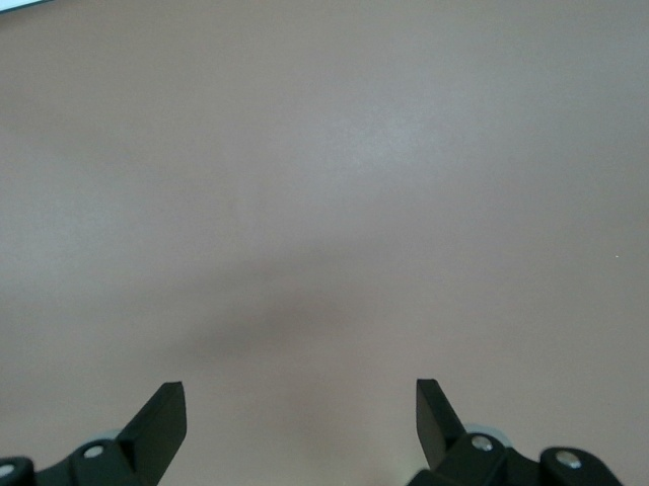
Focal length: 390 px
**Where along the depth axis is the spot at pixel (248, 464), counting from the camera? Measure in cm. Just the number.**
69.0

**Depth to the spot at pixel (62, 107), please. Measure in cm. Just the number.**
61.1

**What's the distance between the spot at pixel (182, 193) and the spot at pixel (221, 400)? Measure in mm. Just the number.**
358

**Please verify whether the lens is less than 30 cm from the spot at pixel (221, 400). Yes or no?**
no

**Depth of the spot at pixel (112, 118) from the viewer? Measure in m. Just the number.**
0.611

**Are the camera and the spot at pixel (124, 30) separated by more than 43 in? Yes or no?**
no

